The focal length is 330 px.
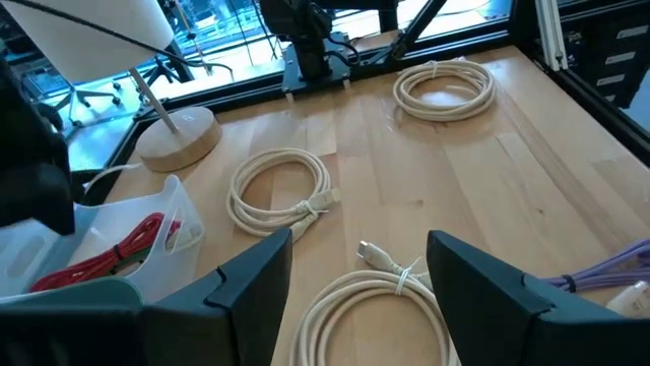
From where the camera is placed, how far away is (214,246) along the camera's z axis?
40.5cm

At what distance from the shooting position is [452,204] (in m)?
0.369

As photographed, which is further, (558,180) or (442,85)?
(442,85)

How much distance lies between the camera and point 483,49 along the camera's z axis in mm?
578

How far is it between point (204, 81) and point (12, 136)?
492 mm

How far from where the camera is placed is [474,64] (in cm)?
51.1

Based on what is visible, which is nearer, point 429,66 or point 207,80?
point 429,66

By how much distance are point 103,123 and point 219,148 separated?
290.5 cm

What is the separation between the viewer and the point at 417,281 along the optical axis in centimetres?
30.2

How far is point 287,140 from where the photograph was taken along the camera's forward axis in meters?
0.524

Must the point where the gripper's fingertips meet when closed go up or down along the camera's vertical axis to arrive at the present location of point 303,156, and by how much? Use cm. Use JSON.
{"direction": "up", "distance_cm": 6.1}

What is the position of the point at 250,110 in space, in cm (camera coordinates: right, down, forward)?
(-14.6, -14.3, 61.9)

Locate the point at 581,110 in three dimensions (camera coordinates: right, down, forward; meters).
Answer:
(0.332, -0.100, 0.426)

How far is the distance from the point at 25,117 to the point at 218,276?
30.6 centimetres

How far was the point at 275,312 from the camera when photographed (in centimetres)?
8.7

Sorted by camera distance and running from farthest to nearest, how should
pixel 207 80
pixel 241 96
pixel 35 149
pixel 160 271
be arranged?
pixel 207 80 > pixel 241 96 > pixel 160 271 > pixel 35 149

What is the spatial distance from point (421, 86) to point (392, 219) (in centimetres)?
27.6

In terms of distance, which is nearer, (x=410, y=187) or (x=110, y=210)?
(x=410, y=187)

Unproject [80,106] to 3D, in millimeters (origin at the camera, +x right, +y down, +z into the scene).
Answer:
(-2326, -752, 3058)

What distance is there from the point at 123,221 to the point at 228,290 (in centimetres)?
49.4

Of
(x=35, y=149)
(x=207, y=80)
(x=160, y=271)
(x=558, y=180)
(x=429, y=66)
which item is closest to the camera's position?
(x=35, y=149)

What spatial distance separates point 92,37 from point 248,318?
476mm

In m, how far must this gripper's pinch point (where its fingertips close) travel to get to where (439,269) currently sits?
0.027

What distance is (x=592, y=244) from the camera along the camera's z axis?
0.302 meters

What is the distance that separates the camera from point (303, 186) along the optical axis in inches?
17.44

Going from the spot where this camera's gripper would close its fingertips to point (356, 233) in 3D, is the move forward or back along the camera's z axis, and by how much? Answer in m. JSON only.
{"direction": "forward", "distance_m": 0.262}

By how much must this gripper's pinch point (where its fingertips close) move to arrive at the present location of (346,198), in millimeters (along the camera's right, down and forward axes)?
(13, -4, 301)
